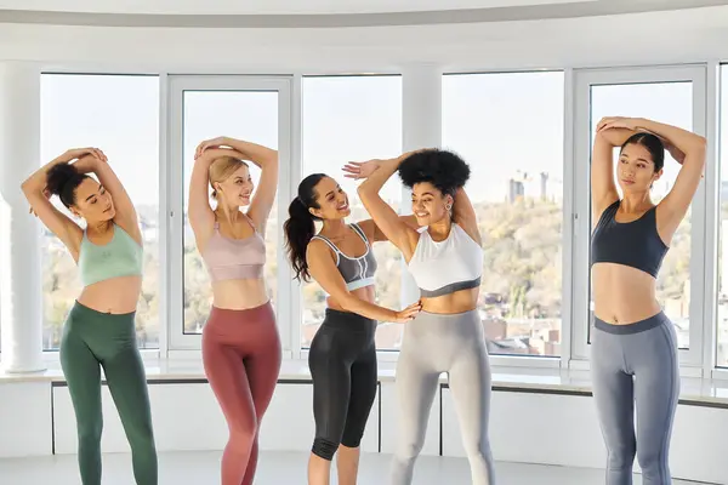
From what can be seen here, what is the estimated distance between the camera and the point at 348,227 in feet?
13.3

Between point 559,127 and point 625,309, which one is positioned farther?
point 559,127

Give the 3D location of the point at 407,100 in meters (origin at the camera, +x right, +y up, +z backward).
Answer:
(0.28, 0.93, -5.85)

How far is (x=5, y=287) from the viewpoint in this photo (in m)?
5.71

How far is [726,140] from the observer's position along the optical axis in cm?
560

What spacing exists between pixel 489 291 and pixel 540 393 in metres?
1.02

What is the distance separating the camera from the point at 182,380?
5.56 metres

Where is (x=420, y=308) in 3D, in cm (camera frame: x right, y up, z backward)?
(23, -27, -373)

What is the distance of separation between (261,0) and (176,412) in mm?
2550

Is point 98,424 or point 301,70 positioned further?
point 301,70

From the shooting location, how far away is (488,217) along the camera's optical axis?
19.9ft

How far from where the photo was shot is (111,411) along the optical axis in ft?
18.2

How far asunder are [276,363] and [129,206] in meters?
1.00

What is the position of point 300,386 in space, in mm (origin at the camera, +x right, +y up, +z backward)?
(-395, -891, -5574)

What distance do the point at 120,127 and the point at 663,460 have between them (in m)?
4.28

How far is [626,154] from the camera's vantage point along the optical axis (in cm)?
375

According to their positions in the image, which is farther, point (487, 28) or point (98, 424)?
point (487, 28)

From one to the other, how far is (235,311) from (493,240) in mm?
2498

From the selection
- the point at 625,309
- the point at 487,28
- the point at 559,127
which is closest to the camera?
the point at 625,309

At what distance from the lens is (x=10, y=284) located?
18.7 feet

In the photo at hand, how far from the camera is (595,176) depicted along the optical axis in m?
3.90

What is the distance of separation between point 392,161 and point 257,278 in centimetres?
83

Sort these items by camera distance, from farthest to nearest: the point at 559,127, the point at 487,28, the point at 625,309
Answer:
the point at 559,127 → the point at 487,28 → the point at 625,309
